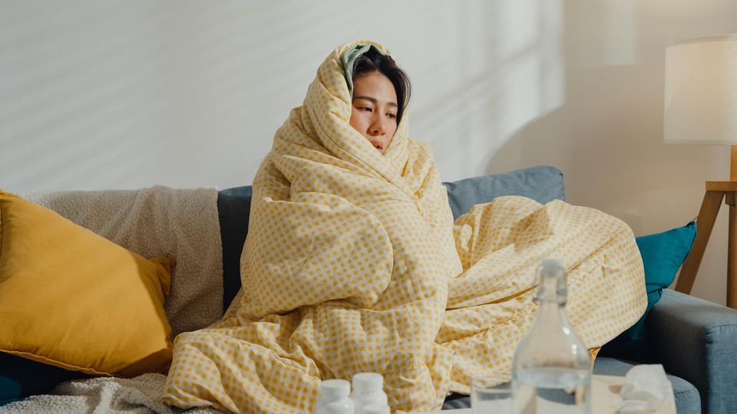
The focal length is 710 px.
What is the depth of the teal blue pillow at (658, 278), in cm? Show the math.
Endpoints: (669, 229), (614, 358)
Real size ≈ 37.3 cm
Size in pixels = √((669 - 614)² + (358 - 229)²) = 140 px
Depth = focal length · real size / size in pixels = 710 · 37.3 / 140 = 189.2 cm
